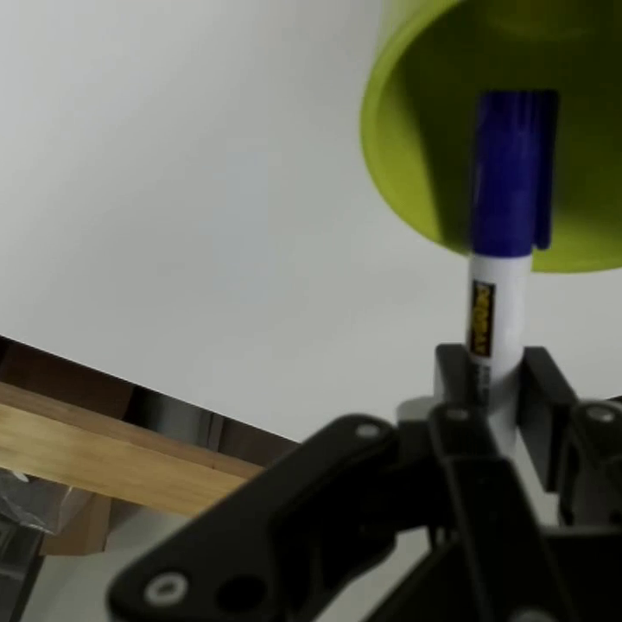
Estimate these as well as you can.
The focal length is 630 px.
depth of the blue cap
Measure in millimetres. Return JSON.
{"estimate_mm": 140}
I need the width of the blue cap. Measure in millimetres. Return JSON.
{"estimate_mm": 18}
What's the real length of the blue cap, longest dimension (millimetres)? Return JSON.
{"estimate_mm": 36}
